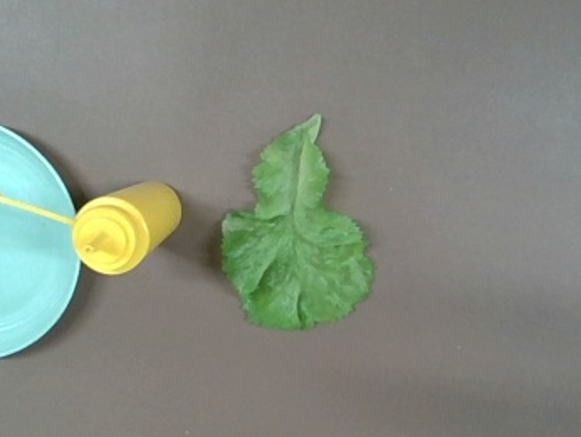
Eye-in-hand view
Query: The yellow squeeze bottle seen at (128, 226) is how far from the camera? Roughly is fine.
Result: 38 cm
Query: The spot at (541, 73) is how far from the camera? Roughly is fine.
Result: 51 cm
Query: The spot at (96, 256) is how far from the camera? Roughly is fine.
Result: 38 cm
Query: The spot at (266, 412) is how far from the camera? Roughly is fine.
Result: 55 cm
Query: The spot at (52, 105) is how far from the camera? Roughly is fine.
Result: 52 cm
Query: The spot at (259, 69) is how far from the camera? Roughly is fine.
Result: 51 cm
